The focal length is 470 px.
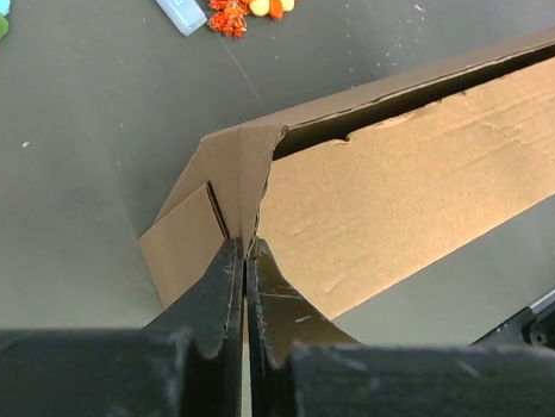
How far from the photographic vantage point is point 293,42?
38.2 centimetres

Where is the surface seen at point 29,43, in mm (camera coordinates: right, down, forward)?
(-165, -109, 292)

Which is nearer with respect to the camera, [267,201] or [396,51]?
[267,201]

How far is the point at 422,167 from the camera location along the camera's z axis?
0.19 m

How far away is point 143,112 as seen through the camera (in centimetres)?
32.3

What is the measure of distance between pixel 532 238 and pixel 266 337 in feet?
1.61

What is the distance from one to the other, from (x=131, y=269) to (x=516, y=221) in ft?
1.25

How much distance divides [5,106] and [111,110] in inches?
2.63

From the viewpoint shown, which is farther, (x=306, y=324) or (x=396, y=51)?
(x=396, y=51)

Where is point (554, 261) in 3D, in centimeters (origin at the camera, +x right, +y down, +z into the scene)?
(28.7, 5.5, 50.5)

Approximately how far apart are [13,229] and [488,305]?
415mm

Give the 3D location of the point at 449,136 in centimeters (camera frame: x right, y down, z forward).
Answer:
(7.1, -3.0, 19.6)

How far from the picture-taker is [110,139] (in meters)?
0.31

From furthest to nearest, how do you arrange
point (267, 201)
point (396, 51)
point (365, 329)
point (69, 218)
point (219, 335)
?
point (396, 51)
point (365, 329)
point (69, 218)
point (267, 201)
point (219, 335)

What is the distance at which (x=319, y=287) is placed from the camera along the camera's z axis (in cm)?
15.8

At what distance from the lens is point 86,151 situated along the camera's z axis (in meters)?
0.30

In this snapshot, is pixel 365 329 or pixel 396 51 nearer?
pixel 365 329

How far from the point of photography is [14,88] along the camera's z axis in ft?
0.94

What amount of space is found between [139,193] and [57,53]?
0.361 feet

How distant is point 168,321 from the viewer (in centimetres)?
8.4

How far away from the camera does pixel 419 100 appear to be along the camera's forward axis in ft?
0.68

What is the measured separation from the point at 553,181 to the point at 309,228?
129 millimetres

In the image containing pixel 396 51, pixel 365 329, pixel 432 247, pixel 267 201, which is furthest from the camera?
pixel 396 51
